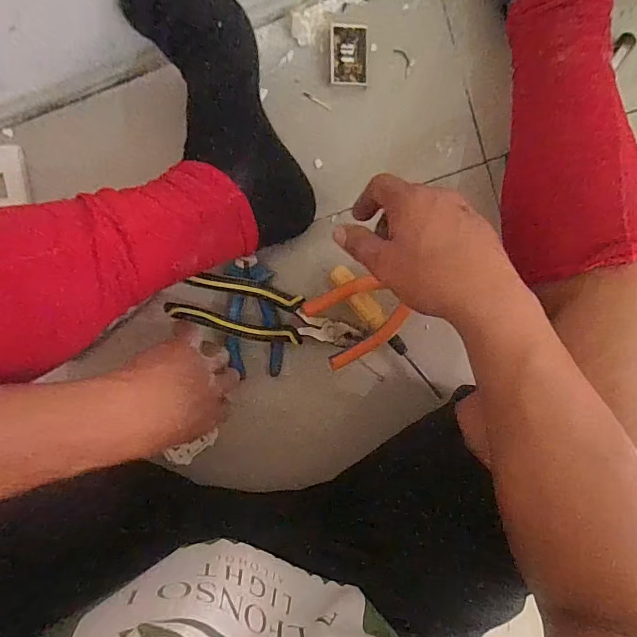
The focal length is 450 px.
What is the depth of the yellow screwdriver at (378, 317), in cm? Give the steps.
Edge pixels: (340, 265), (437, 398)
Actual span across the view ≈ 18.2 cm
Apparent span = sqrt((437 - 340)^2 + (398 - 265)^2) = 165 px
Depth = focal length * actual span / apparent span = 450 * 18.2 / 165 = 49.6 cm
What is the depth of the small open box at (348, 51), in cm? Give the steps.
Edge pixels: (348, 23), (348, 86)
Actual span across the view ≈ 6.2 cm
Apparent span = 86 - 23 = 63 px
Depth = focal length * actual span / apparent span = 450 * 6.2 / 63 = 44.3 cm
